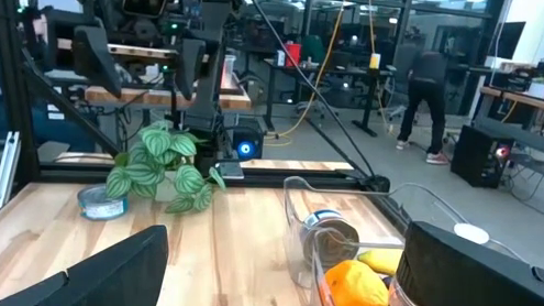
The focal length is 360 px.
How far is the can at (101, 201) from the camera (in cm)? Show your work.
True size ≈ 8.1 cm
Endpoints: (78, 201), (126, 201)
Apparent size = 126 − 78 = 48 px
Depth = focal length × true size ÷ apparent size = 360 × 8.1 ÷ 48 = 60.8 cm
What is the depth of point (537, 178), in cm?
344.0
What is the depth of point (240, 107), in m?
1.36
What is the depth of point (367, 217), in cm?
71.3
